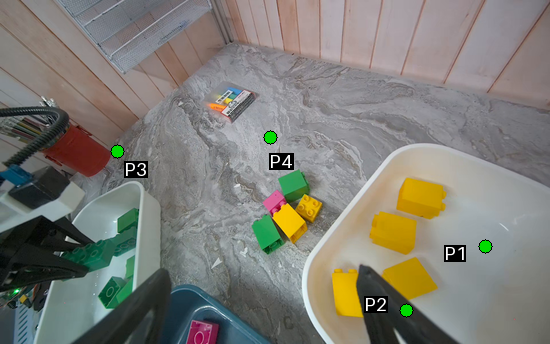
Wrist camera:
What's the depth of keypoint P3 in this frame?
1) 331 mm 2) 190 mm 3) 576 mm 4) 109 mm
3)
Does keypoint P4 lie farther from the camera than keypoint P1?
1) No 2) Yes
2)
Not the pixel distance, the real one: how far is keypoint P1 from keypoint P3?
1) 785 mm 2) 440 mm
1)
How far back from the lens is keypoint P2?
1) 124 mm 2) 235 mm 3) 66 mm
3)
